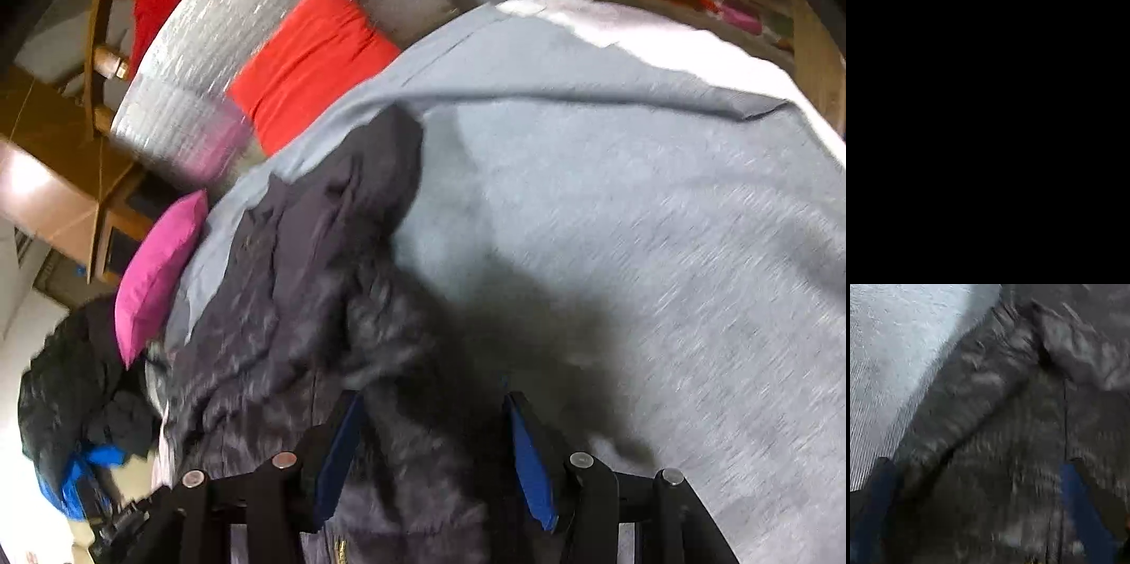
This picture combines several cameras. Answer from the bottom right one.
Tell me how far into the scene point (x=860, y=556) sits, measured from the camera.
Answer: 0.075 meters
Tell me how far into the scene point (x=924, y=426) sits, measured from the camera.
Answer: 0.138 meters
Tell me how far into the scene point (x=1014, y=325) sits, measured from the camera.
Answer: 0.153 meters
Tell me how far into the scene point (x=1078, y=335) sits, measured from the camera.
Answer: 0.167 meters
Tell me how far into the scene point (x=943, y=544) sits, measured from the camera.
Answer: 0.126 meters
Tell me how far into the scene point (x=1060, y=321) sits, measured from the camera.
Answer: 0.163 meters
